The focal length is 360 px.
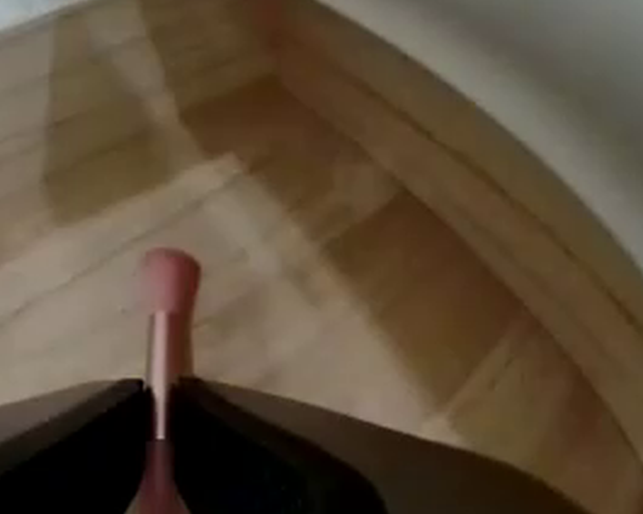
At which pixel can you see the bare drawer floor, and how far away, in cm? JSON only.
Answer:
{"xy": [120, 207], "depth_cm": 13.3}

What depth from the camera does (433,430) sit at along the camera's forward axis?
0.442 feet

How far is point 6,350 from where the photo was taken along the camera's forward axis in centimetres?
9.7

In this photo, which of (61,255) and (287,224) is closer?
(61,255)

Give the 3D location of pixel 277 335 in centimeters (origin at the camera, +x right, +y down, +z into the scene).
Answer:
(-1.5, 2.8, 13.4)

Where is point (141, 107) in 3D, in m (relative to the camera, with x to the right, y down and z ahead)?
(-0.075, -0.067, 0.140)

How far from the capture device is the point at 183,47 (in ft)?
0.444

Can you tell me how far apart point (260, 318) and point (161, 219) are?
5.6 centimetres

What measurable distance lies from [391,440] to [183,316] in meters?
0.073

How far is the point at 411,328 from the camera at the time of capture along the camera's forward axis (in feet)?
0.489

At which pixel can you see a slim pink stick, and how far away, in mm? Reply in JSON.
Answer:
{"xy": [171, 287], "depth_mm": 116}

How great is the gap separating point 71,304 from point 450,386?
0.144 m

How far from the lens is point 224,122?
16.5 centimetres

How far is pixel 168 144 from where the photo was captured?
152 millimetres

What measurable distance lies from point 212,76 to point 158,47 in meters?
0.034

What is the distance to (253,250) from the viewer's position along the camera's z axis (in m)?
0.144

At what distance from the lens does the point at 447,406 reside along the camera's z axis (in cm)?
14.0

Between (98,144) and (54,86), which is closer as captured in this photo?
(54,86)
